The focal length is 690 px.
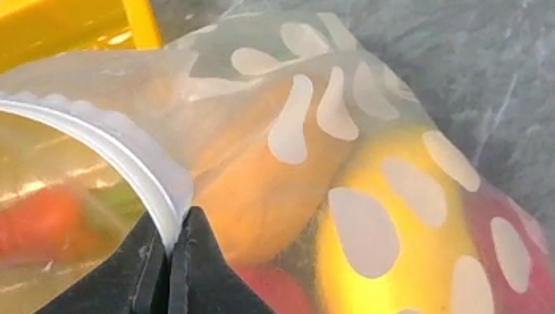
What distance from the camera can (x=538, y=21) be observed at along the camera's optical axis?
37.6 centimetres

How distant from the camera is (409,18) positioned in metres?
0.388

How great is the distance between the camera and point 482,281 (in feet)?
0.829

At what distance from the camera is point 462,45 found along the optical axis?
15.01 inches

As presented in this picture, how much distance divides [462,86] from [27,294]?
0.264 meters

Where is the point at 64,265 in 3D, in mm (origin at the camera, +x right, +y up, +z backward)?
(-62, -31, -195)

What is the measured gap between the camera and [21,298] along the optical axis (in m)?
0.191

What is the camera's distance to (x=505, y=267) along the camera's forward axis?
0.264 m

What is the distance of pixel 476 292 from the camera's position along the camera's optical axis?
9.77 inches

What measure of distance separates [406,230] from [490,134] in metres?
0.156

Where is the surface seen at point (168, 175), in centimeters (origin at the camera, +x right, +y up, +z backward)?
(-2.2, -0.4, -13.6)

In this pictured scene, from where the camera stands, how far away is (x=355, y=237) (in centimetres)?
22.9

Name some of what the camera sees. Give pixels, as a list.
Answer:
- zip-top bag [310, 110]

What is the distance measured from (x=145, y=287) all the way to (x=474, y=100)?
1.022 feet

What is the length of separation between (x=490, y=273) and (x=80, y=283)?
7.60 inches
